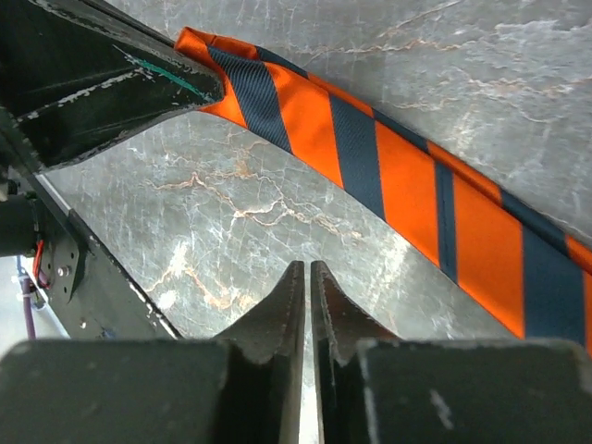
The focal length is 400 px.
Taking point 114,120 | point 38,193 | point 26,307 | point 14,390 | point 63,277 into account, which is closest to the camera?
point 14,390

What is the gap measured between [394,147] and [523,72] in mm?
55

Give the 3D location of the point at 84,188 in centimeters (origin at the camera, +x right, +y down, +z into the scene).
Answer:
(-19.4, -3.1, 37.3)

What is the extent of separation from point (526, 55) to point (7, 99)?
18.4 cm

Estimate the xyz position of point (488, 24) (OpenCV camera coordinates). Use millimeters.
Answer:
(76, -77, 153)

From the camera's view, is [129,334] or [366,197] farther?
[129,334]

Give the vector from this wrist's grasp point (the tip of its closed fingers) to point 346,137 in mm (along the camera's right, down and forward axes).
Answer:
(19, -56, 32)

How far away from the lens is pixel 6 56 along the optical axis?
137 mm

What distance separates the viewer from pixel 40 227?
0.408m

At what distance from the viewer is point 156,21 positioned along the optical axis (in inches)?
11.34

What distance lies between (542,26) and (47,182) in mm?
448

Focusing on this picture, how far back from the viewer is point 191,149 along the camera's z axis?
0.272m

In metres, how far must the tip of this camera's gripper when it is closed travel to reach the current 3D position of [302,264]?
0.003

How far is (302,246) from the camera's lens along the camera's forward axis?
0.218 metres

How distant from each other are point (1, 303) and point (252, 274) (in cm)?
46.8

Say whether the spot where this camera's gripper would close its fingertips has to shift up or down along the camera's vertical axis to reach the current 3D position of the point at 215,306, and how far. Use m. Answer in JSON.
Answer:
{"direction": "down", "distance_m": 0.039}

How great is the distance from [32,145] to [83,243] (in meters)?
0.255

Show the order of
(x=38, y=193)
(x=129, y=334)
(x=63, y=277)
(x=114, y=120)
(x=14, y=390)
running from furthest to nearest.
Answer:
(x=38, y=193) → (x=63, y=277) → (x=129, y=334) → (x=114, y=120) → (x=14, y=390)

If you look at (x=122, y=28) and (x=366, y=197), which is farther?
(x=366, y=197)

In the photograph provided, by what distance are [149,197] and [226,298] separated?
0.106 metres

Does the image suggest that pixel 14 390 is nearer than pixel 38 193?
Yes

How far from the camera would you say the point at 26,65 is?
14.1cm

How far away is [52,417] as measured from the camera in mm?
31

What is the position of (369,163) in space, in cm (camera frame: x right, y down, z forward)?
(3.3, -2.6, 17.7)

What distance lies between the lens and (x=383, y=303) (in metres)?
0.189

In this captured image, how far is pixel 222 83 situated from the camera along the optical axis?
7.07 inches

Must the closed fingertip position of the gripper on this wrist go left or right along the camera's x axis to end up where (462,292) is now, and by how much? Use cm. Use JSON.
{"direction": "right", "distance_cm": 6.6}
